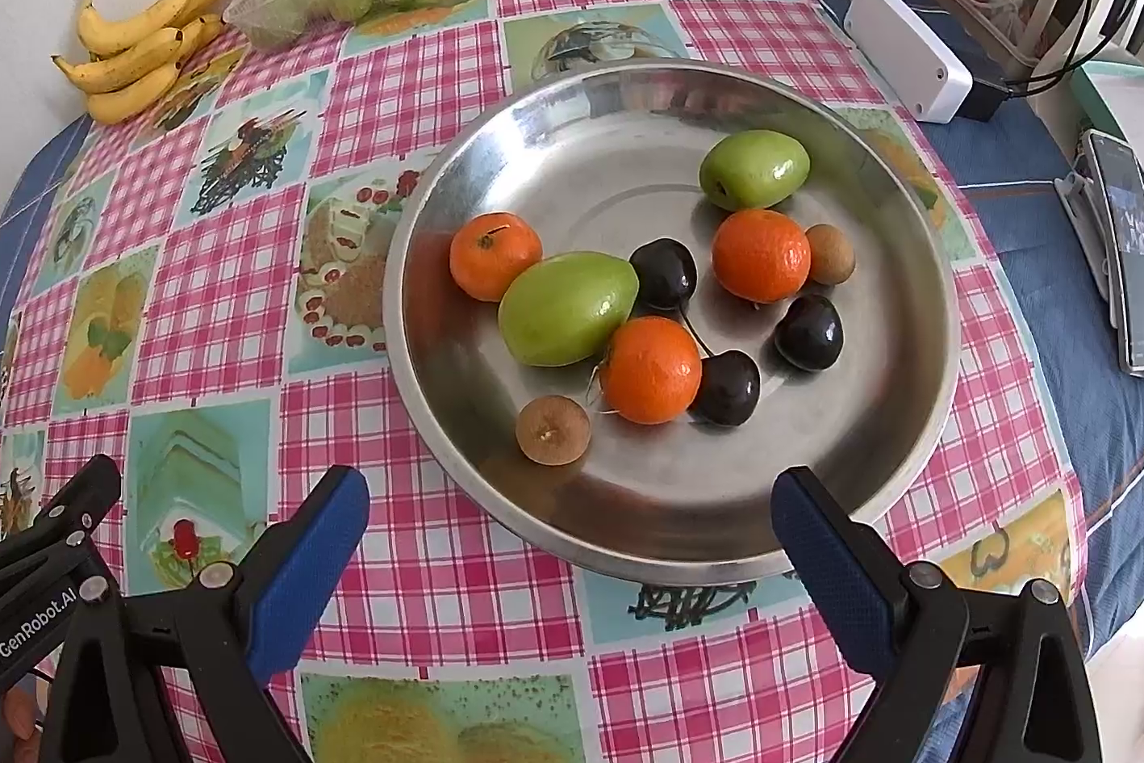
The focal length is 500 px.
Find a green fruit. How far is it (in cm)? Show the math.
Position in the image: (561, 306)
Edges: (500, 330), (638, 284)
Apparent size = √((638 − 500)² + (330 − 284)²) = 145 px
Actual size ≈ 5.2 cm
Depth = focal length × actual size ÷ apparent size = 500 × 5.2 ÷ 145 = 17.9 cm
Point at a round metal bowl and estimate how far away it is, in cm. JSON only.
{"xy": [593, 157], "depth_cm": 23.5}
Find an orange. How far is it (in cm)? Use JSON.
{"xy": [759, 248], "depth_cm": 17.4}
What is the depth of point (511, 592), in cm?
16.1
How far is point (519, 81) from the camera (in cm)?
27.0
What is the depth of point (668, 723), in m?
0.132
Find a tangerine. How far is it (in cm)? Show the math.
Position in the image: (494, 248)
Edges: (459, 286), (523, 220)
Apparent size = √((523 − 459)² + (286 − 220)²) = 92 px
Actual size ≈ 3.6 cm
Depth = focal length × actual size ÷ apparent size = 500 × 3.6 ÷ 92 = 19.6 cm
